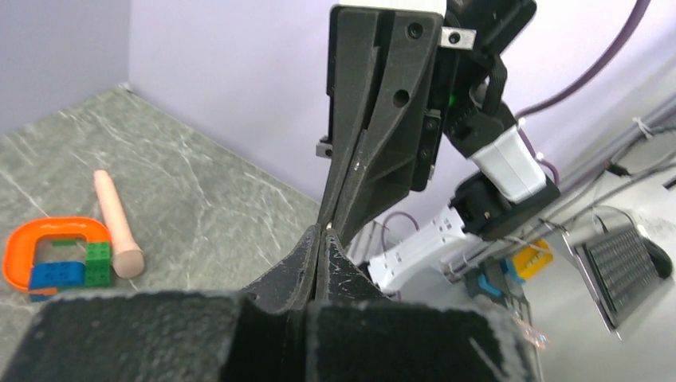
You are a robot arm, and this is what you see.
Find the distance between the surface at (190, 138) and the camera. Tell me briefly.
The depth of the surface at (190, 138) is 86.1 cm.
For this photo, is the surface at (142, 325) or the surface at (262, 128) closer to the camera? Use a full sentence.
Of the surface at (142, 325) and the surface at (262, 128), the one in front from the camera's view is the surface at (142, 325).
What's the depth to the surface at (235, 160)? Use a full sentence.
Looking through the camera, the surface at (235, 160) is about 87.8 cm away.
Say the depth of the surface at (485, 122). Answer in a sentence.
The camera's distance to the surface at (485, 122) comes out to 29.2 cm.
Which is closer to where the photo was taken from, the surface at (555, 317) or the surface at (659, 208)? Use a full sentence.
Looking at the surface at (555, 317) and the surface at (659, 208), what sits nearer the lens is the surface at (659, 208).
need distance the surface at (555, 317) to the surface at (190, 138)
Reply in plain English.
Straight-line distance, the surface at (555, 317) to the surface at (190, 138): 134.1 cm.
